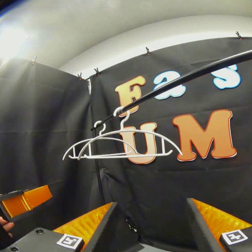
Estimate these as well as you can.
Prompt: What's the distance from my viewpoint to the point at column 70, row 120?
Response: 117.0 centimetres

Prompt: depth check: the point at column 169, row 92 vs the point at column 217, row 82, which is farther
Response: The point at column 169, row 92

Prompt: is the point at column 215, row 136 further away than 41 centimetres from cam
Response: Yes

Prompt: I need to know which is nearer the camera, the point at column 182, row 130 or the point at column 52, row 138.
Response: The point at column 182, row 130

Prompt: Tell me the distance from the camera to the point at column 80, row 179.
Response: 103.0 centimetres

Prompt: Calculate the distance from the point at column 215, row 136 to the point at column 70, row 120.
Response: 109.1 centimetres

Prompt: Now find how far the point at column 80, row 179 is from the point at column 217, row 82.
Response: 127.2 centimetres

